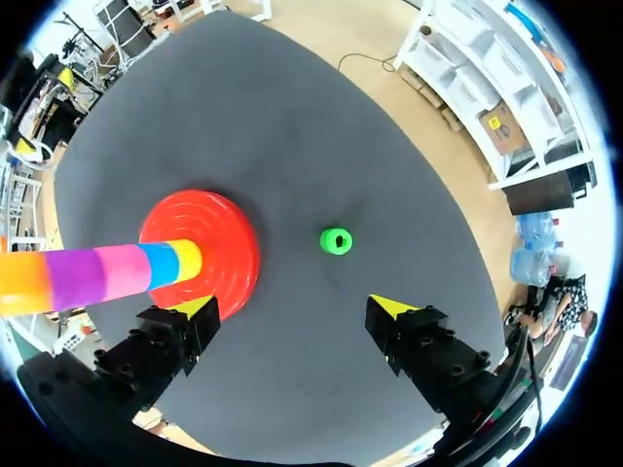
Question: is the point at column 154, row 101 behind the cylinder at column 336, row 240 depth-wise
Answer yes or no.
Answer: Yes.

Question: How far does the point at column 176, row 343 lie from the point of view of this shot? Use a full sentence.
Answer: The point at column 176, row 343 is at a depth of 2.5 in.

Question: What's the depth of the point at column 233, row 388 in this frame? Use a full sentence.
Answer: The distance between the lens and the point at column 233, row 388 is 8.9 in.

Question: How far apart, point to point, are the point at column 348, row 367 and the cylinder at column 336, row 240? Use a full sentence.
Answer: Measured point to point, the point at column 348, row 367 and the cylinder at column 336, row 240 are 7.2 in apart.

Question: For this image, determine the depth of the point at column 397, row 345. Use a full sentence.
Answer: In this image, the depth of the point at column 397, row 345 is roughly 3.0 in.

Question: Report the depth value at the point at column 348, row 367. Use a full sentence.
Answer: The camera sees the point at column 348, row 367 at a depth of 9.0 in.

Question: For this photo, is the point at column 340, row 219 or the point at column 399, row 86 closer to the camera? Use a full sentence.
Answer: Of the point at column 340, row 219 and the point at column 399, row 86, nearest the camera position is the point at column 340, row 219.

